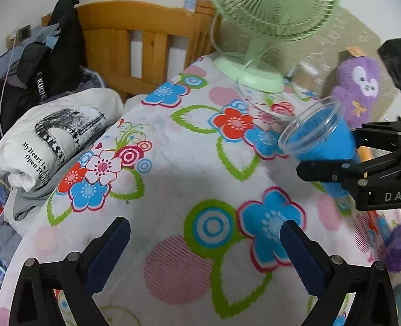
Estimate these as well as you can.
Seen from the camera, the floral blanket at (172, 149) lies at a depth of 20 cm.
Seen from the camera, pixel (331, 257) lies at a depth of 6 cm.
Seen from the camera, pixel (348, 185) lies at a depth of 10 cm.
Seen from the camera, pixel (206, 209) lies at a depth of 17 cm.
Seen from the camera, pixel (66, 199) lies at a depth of 14 cm.
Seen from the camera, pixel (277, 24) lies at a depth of 20 cm.
